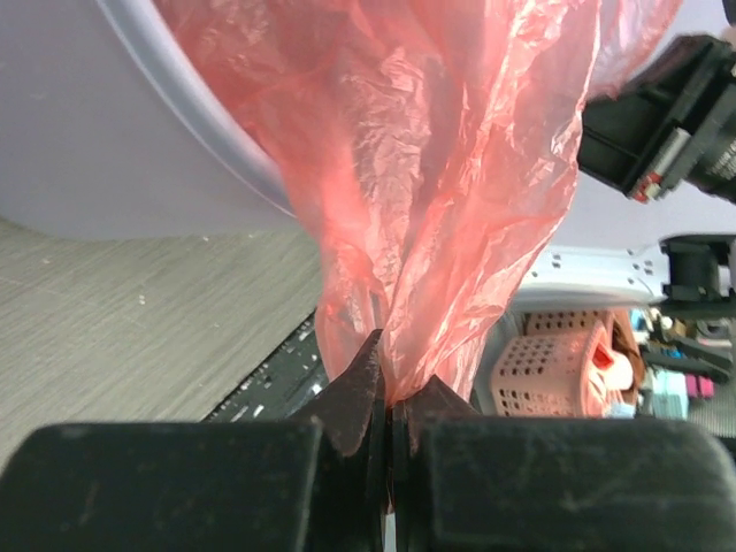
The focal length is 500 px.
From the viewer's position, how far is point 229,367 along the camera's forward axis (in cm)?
46.2

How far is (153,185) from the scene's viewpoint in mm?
207

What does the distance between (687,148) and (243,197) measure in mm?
265

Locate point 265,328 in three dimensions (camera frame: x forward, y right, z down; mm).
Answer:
(497, -101, 52)

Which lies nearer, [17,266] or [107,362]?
[17,266]

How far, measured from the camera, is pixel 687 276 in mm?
543

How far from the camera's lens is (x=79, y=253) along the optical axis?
36.9 centimetres

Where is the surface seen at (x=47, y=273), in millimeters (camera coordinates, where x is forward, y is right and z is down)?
(352, -219, -2)

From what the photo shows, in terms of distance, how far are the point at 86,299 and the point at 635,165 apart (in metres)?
0.392

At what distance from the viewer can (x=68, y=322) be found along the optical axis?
14.17 inches

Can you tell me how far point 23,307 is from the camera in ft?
1.114

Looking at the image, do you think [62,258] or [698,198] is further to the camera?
[698,198]

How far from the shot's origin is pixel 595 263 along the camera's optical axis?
1.839ft

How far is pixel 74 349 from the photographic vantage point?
36.2 cm

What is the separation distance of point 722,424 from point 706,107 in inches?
197.44

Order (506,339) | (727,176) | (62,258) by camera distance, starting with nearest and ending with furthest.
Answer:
(727,176) < (62,258) < (506,339)

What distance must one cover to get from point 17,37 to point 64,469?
7.92 inches
